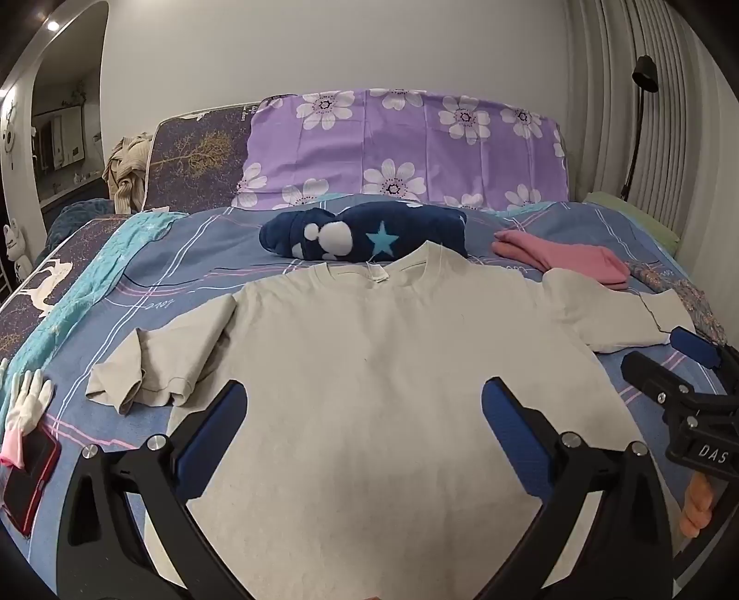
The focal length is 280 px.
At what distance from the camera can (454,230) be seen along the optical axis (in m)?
0.41

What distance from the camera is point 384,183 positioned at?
99.5 cm

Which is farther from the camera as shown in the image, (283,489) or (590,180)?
(590,180)

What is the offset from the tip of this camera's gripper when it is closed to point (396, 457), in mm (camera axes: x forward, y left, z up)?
(51, -22, -78)

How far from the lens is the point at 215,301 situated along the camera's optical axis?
323 mm

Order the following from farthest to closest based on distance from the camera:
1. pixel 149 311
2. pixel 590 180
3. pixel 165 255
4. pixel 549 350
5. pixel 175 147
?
1. pixel 590 180
2. pixel 175 147
3. pixel 165 255
4. pixel 149 311
5. pixel 549 350

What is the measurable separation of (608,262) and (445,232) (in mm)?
339

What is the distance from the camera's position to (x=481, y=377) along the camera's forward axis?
24.4 cm

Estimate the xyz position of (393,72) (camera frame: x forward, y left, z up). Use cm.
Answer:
(95.3, -12.1, 101.0)

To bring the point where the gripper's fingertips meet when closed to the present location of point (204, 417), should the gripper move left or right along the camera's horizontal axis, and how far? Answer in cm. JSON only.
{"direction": "left", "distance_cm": 5.4}

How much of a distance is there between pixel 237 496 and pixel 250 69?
147.1 centimetres

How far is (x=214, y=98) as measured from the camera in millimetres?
925

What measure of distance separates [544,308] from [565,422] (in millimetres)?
178

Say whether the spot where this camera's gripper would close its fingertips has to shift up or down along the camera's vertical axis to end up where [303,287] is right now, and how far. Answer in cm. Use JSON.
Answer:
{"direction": "up", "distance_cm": 5.2}

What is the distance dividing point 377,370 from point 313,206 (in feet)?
2.31

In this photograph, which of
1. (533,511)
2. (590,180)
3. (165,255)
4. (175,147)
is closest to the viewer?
(533,511)

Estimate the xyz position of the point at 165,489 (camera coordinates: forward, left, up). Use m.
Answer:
(0.044, 0.049, -0.046)

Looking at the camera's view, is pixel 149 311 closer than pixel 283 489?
No

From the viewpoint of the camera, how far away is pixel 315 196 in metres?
0.96

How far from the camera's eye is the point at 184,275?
489 mm

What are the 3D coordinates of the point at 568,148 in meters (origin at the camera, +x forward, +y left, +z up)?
(1.130, -1.142, 0.858)

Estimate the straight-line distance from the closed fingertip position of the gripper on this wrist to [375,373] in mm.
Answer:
125

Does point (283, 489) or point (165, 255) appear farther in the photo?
point (165, 255)

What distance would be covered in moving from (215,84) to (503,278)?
1427 millimetres

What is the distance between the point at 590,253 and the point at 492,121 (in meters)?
0.91

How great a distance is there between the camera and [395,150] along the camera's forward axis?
0.98 m

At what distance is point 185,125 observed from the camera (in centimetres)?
89.6
